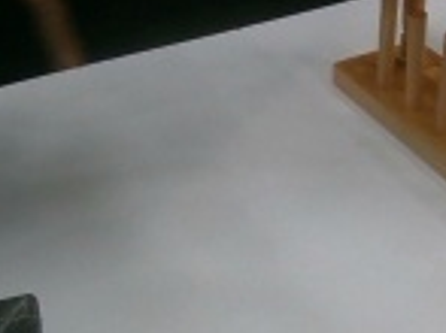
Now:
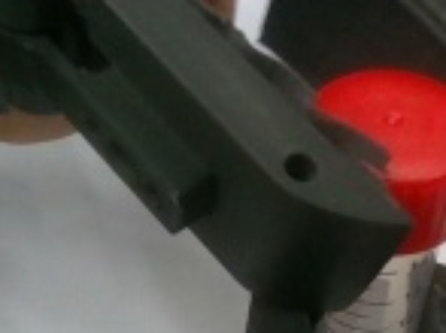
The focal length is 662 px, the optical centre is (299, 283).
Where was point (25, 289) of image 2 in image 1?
out of view
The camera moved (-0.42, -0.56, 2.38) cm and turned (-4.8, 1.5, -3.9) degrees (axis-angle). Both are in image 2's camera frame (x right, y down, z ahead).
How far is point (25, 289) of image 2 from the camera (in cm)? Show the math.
Match in image 1: out of view, so can't triangulate
Depth ≈ 26.4 cm
